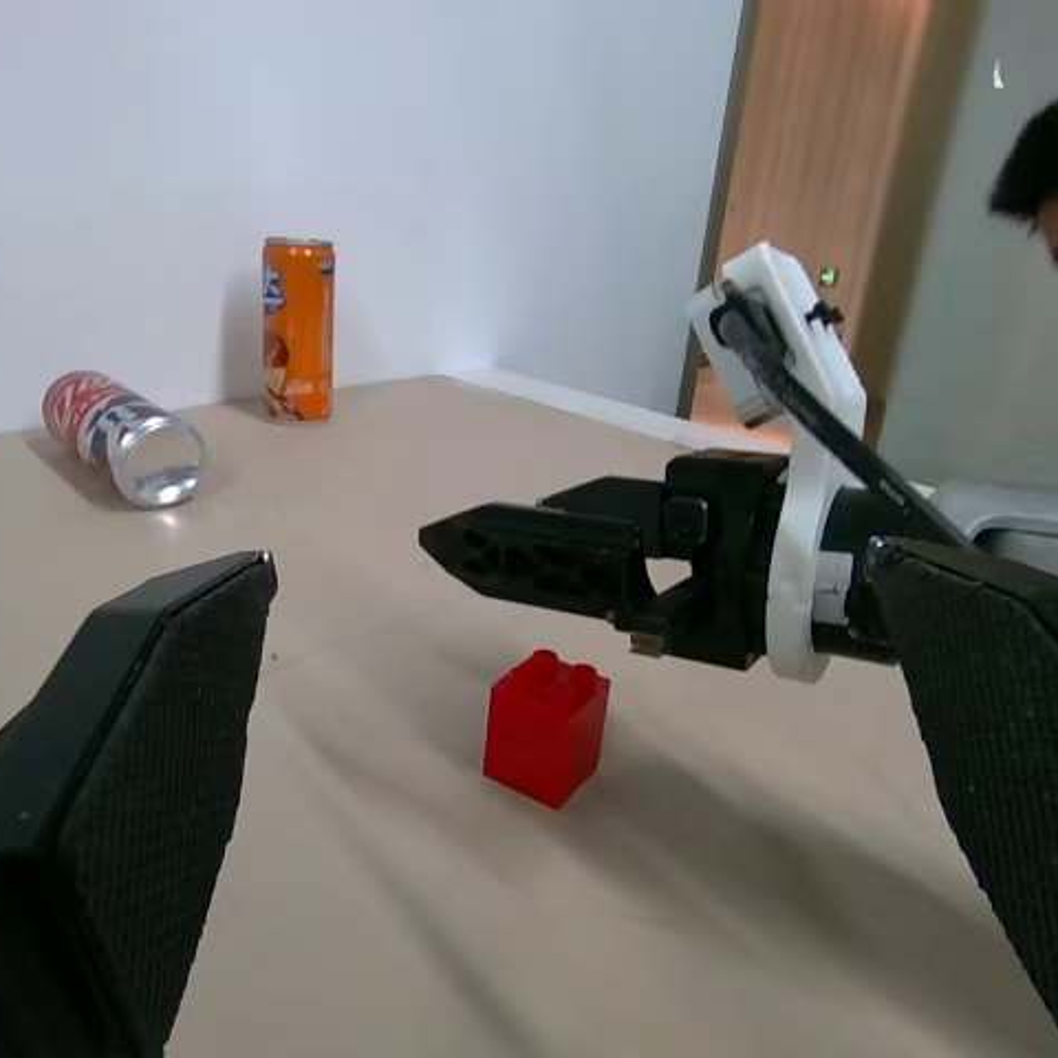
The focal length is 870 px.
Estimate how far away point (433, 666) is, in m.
0.382
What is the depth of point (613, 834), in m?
0.292
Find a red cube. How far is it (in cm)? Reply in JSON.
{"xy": [547, 724], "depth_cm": 29.0}
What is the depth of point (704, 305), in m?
0.237
